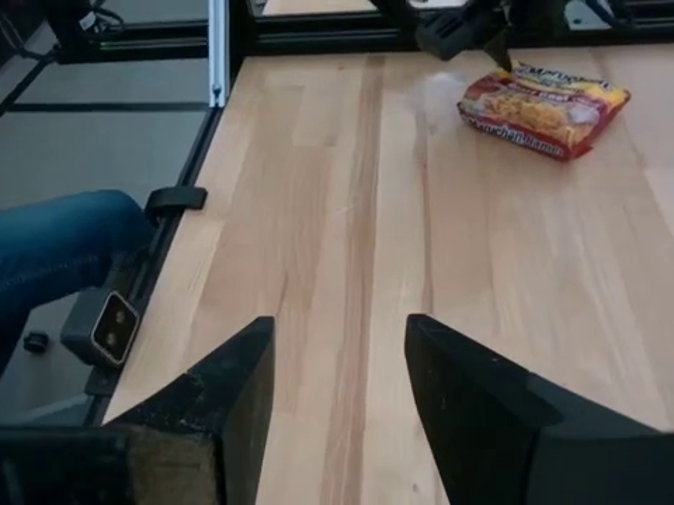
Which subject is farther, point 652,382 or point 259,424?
point 652,382

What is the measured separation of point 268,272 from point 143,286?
10.7 centimetres

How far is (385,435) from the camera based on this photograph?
295 millimetres

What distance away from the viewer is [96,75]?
2204 mm

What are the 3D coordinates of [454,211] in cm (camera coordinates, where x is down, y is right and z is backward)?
(-3.6, 10.1, -40.9)

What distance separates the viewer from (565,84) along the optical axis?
1.502ft

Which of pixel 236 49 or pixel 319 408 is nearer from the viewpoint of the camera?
pixel 319 408

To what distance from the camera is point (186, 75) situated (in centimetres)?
213.2

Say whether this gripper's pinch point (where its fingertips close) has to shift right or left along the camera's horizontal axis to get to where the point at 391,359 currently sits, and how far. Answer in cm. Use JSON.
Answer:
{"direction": "right", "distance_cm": 3.7}

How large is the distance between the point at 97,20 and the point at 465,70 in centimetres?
49.0

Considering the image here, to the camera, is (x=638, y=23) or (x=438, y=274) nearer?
(x=438, y=274)

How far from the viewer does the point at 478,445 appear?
0.245 ft

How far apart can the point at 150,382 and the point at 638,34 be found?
621mm

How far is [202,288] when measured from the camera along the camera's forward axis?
1.212ft

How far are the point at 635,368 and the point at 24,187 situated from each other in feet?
6.67

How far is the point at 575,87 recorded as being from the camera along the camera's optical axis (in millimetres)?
451

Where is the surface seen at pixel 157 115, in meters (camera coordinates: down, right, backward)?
(-0.605, -0.792, -1.945)

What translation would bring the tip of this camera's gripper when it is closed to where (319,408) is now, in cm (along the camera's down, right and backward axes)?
(8.6, -1.3, -19.6)

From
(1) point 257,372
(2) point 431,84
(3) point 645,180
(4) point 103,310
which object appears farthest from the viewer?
(2) point 431,84

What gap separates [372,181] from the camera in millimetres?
436

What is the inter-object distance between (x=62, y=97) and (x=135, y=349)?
7.480ft

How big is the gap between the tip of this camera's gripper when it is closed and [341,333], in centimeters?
23.4

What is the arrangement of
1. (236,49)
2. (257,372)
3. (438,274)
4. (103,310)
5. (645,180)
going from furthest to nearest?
(236,49), (645,180), (438,274), (103,310), (257,372)

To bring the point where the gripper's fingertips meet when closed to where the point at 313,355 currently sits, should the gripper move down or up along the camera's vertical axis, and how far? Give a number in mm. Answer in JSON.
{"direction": "down", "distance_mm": 56}

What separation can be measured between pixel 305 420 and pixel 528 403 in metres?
0.26

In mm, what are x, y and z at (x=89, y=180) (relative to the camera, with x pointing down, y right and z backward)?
(-285, -976, -1706)

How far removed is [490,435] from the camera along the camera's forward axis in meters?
0.07
